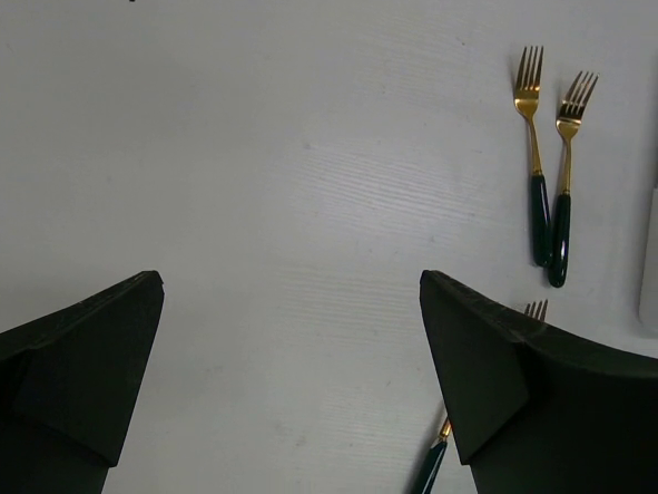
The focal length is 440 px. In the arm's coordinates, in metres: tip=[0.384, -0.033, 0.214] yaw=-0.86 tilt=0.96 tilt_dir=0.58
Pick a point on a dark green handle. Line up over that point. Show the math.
Dark green handle: at (562, 212)
Where the gripper would land: (254, 267)
Offset right in the picture ≈ 0.272 m
Offset up in the picture ≈ 0.045 m
Picture right, in the arm's axes = (cos(yaw), sin(yaw)) = (cos(-0.86), sin(-0.86)) = (0.652, -0.758)
Picture up, in the arm's axes = (-sin(yaw), cos(yaw)) = (0.758, 0.652)
Move = offset right × picture right + offset up × picture up = 0.272 × (0.652, -0.758) + 0.045 × (0.758, 0.652) = (0.211, -0.177) m
Target = tip + move = (0.384, -0.033) + (0.211, -0.177) = (0.595, -0.210) m
Length of the move = √(0.211² + (-0.177)²) = 0.275 m
Already lined up (within 0.02 m)? 0.275 ≥ 0.02, so no
